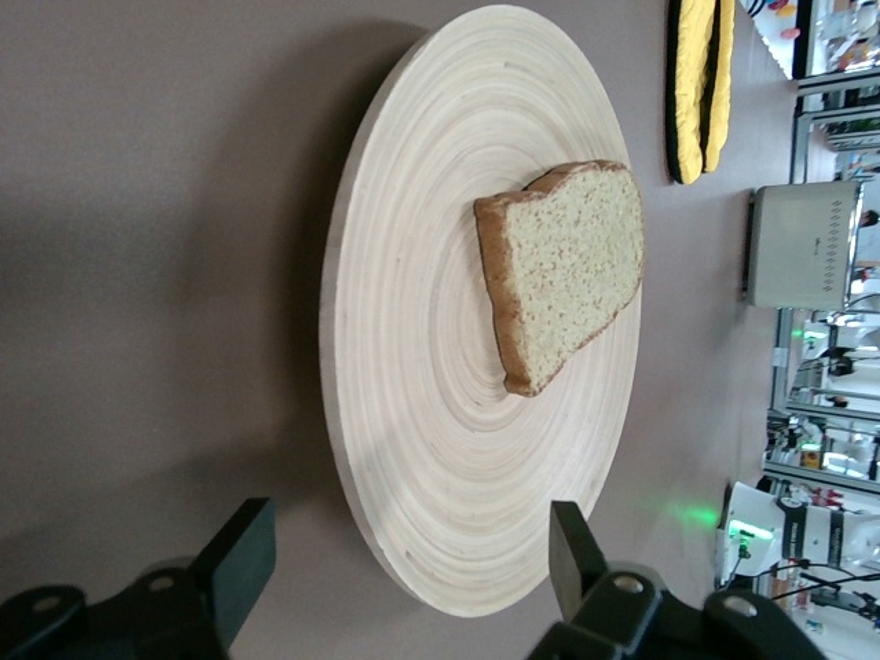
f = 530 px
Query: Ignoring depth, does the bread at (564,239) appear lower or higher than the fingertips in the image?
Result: In the image, the bread at (564,239) appears higher than the fingertips.
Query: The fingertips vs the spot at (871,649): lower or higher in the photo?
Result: The fingertips are higher in the photo.
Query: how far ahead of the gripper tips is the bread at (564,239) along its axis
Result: Looks like 16.3 cm.
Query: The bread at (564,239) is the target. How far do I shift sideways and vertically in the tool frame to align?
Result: Move the gripper 8.1 cm right and 10.5 cm up.
